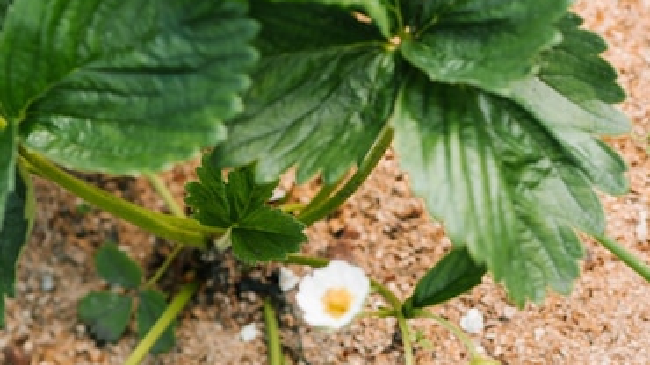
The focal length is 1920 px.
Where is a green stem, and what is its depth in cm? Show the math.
Location: (120, 206)
Edges: (18, 160), (208, 243)
Size in pixels = sqrt((208 - 18)**2 + (243 - 160)**2) = 207 px
Actual size ~ 5.9 cm
Distance from the camera = focal length * actual size / size in pixels = 1920 * 5.9 / 207 = 54.7 cm
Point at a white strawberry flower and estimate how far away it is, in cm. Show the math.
Location: (332, 295)
Edges: (304, 314), (364, 272)
Size in pixels = sqrt((364 - 304)**2 + (314 - 272)**2) = 73 px
Actual size ~ 2.0 cm
Distance from the camera = focal length * actual size / size in pixels = 1920 * 2.0 / 73 = 52.6 cm
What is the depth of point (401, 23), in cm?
47.6
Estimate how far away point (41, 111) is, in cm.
46.9
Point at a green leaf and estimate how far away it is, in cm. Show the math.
Location: (506, 178)
Edges: (408, 81), (582, 253)
Size in pixels = sqrt((582 - 408)**2 + (253 - 81)**2) = 245 px
Actual size ~ 6.0 cm
Distance from the camera = focal length * actual size / size in pixels = 1920 * 6.0 / 245 = 47.0 cm
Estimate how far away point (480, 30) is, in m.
0.465
